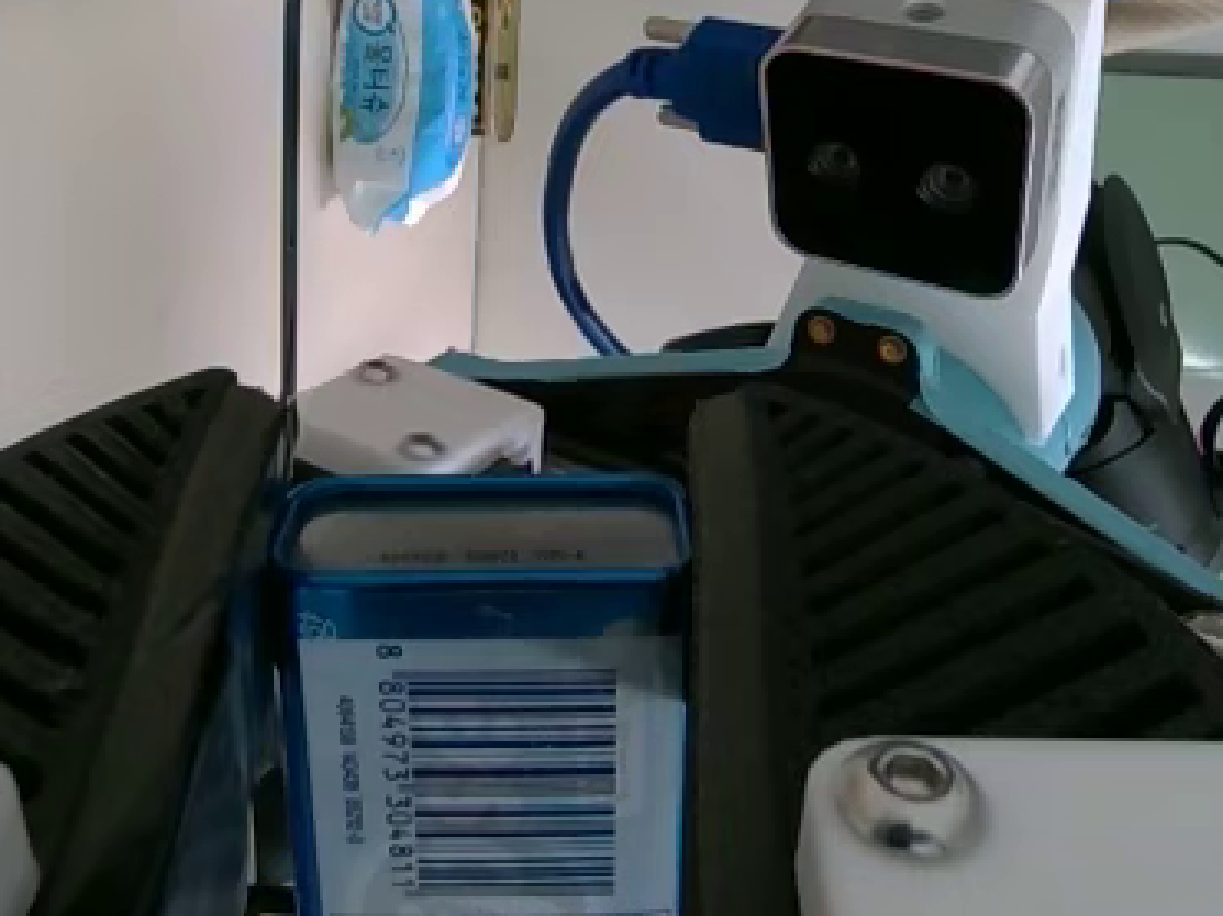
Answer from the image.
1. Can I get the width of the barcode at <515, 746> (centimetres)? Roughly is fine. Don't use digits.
Two centimetres
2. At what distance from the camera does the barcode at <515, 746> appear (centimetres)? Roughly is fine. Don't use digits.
Eleven centimetres
